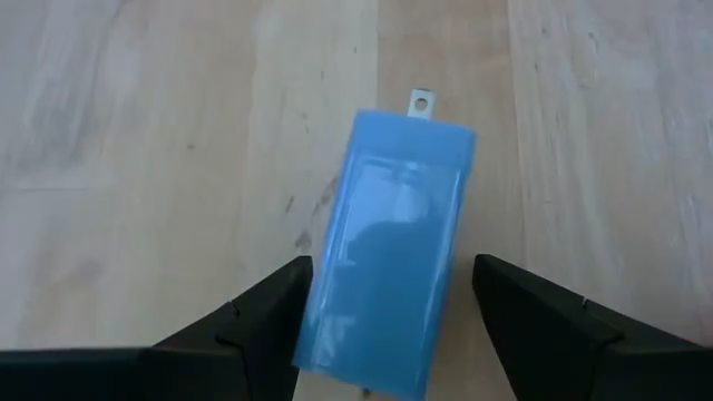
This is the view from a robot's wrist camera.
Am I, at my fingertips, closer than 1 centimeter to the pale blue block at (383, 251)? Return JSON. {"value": false}
